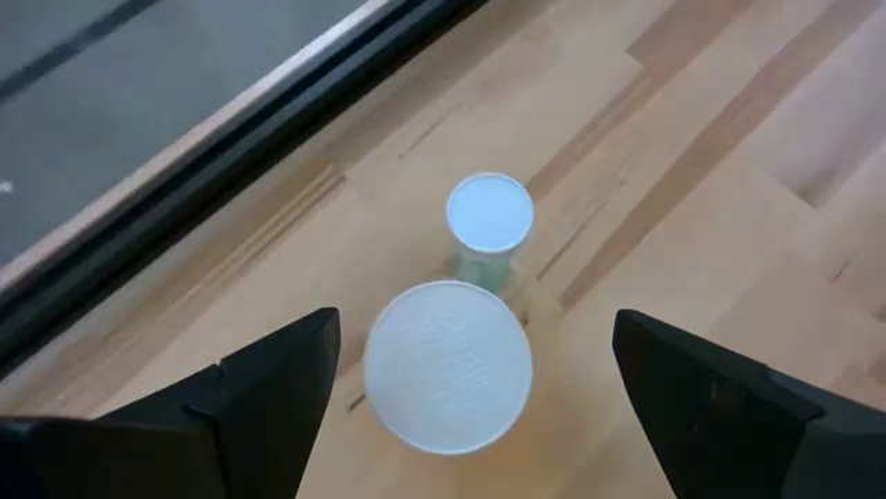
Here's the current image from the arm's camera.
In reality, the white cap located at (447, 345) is 4.3 centimeters wide.
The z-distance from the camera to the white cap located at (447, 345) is 11.7 centimeters.
